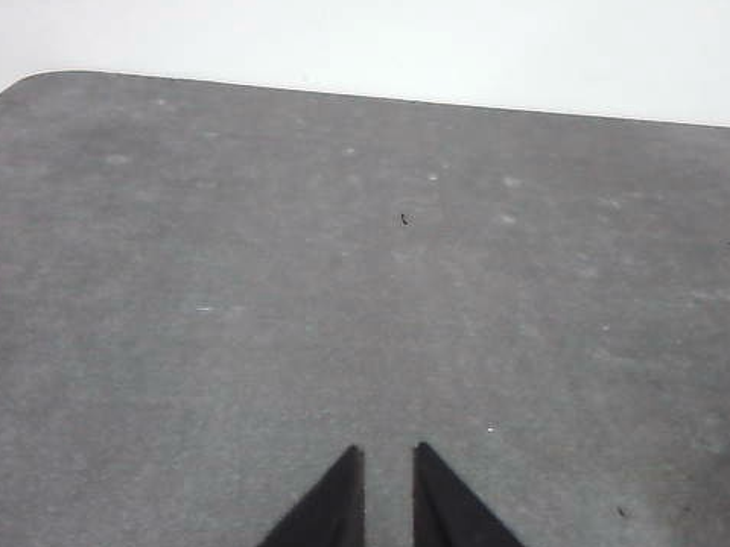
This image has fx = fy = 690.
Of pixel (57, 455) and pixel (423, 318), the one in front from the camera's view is pixel (57, 455).
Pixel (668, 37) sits 0.689 m from the camera.
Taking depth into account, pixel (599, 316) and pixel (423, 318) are 0.104 m apart.
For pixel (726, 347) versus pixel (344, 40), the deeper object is pixel (344, 40).
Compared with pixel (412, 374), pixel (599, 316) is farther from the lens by 0.059 m.
